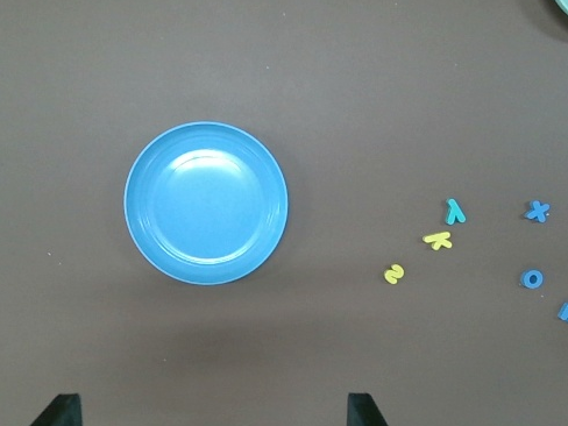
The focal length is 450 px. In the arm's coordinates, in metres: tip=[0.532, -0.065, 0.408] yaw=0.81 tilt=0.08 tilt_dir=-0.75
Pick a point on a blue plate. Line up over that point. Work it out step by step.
Blue plate: pixel (206, 192)
Spot straight below the gripper: (236, 230)
Offset right in the picture ≈ -0.036 m
Offset up in the picture ≈ 0.048 m
Picture right, in the arm's axes = (cos(yaw), sin(yaw)) = (cos(0.81), sin(0.81)) = (0.689, 0.724)
Picture up, in the arm's axes = (-sin(yaw), cos(yaw)) = (-0.724, 0.689)
Move = offset right · picture right + offset up · picture up = -0.036 · (0.689, 0.724) + 0.048 · (-0.724, 0.689) = (-0.060, 0.007) m
Goal = tip + move = (0.532, -0.065) + (-0.060, 0.007) = (0.472, -0.058) m
Distance to move = √((-0.060)² + 0.007²) = 0.060 m
Lined up already (within 0.02 m)? 0.060 ≥ 0.02, so no
